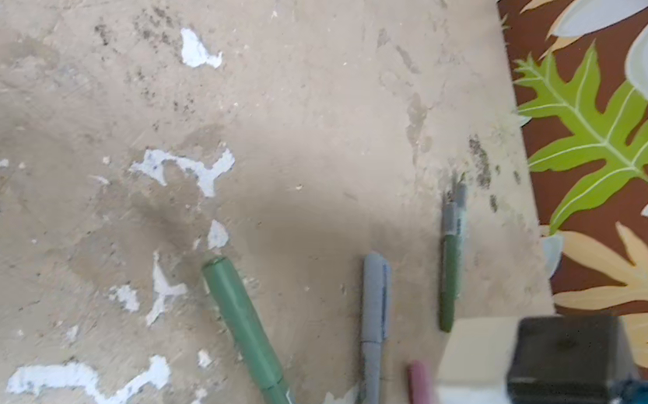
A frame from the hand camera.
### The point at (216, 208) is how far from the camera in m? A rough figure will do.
0.27 m

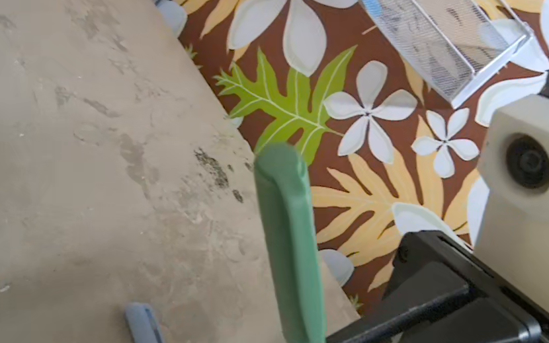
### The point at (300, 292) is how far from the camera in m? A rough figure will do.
0.11 m

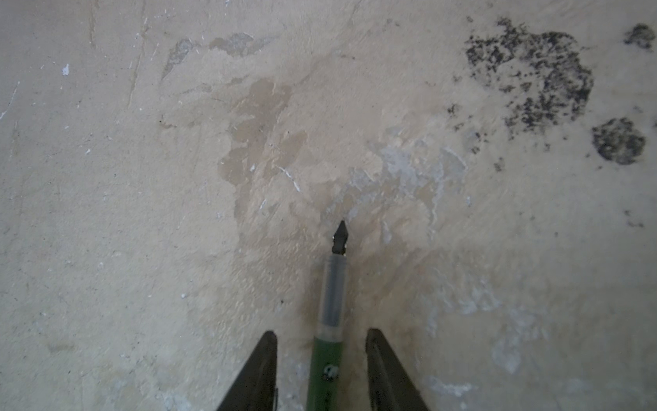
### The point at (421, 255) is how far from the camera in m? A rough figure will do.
0.11 m

